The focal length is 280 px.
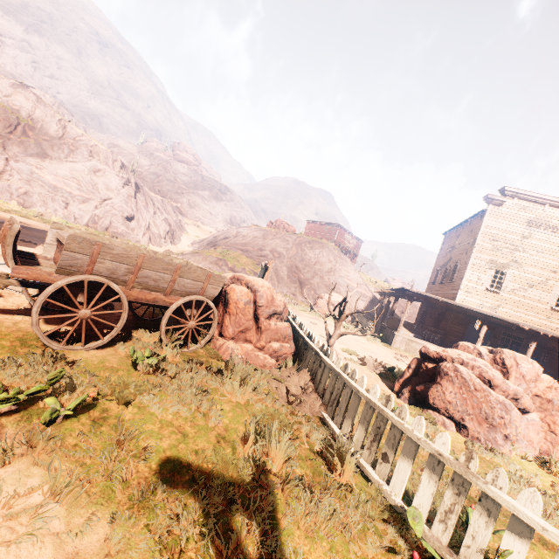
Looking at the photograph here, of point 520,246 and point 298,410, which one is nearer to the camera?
point 298,410

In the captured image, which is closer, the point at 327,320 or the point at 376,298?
the point at 327,320

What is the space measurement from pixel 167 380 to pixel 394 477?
313 centimetres

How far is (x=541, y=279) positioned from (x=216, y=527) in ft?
81.4

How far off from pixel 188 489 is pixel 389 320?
19984 millimetres

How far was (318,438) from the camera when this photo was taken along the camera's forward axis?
3727 mm

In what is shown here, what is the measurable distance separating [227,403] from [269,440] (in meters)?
1.14

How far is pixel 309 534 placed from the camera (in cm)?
239

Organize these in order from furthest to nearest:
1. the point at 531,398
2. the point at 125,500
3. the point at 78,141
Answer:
the point at 78,141 > the point at 531,398 > the point at 125,500

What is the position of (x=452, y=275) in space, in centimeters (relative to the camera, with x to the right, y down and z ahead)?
(1367, -31, 2216)

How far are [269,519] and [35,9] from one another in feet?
425

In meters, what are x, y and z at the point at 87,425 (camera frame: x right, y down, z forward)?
(-1.88, 1.43, 2.74)

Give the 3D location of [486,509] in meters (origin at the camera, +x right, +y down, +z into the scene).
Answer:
(1.79, 1.99, 2.42)

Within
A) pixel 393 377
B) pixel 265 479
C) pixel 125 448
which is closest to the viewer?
pixel 125 448

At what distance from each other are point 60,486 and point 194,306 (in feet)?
11.1

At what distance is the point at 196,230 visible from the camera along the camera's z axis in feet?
169

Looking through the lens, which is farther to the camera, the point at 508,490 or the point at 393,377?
the point at 393,377

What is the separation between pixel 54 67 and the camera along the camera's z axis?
73.6m

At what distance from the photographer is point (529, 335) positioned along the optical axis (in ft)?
61.7

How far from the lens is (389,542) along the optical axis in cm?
257

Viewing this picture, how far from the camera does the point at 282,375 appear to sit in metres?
5.18

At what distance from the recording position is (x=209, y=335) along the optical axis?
572 centimetres

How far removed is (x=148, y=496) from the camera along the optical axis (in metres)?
2.20
